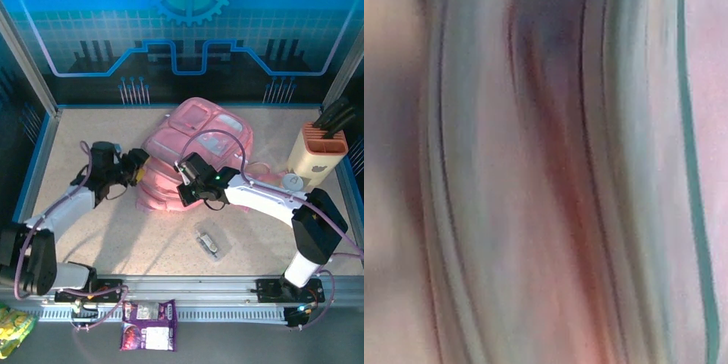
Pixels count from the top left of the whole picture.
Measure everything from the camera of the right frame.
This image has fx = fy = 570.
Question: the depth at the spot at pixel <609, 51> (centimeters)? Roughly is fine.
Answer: 13 cm

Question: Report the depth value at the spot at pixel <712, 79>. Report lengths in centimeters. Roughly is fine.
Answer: 18 cm

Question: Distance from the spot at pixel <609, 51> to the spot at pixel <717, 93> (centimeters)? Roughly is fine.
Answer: 6 cm

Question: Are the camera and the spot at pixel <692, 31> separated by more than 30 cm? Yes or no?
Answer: No

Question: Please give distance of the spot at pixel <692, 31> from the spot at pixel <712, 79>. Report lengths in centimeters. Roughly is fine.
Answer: 2 cm

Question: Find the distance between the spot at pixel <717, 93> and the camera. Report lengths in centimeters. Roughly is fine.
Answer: 18 cm

